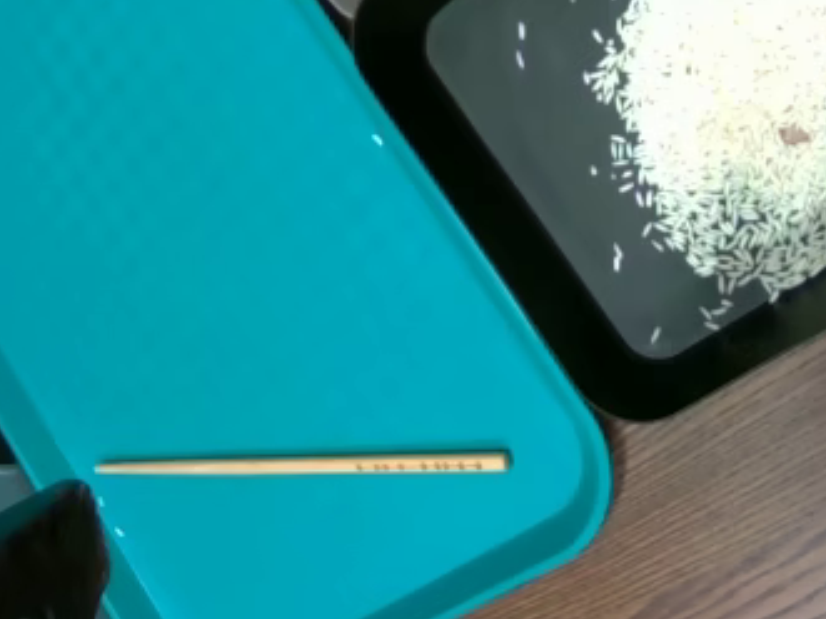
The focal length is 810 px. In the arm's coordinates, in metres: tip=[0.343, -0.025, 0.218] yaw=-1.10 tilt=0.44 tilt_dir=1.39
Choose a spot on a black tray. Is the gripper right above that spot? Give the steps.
Black tray: pixel (497, 133)
Where the gripper would land: (700, 233)
Offset right in the image ≈ -0.080 m
Offset up in the image ≈ 0.034 m
Image right, in the arm's axes = (cos(yaw), sin(yaw)) = (cos(-1.10), sin(-1.10)) = (0.454, -0.891)
Image up, in the arm's axes = (-sin(yaw), cos(yaw)) = (0.891, 0.454)
Move = offset right × image right + offset up × image up = -0.080 × (0.454, -0.891) + 0.034 × (0.891, 0.454) = (-0.006, 0.087) m
New position = tip + move = (0.343, -0.025) + (-0.006, 0.087) = (0.337, 0.062) m
Length of the move = √((-0.006)² + 0.087²) = 0.087 m
Lined up (within 0.02 m)? 0.087 ≥ 0.02, so no
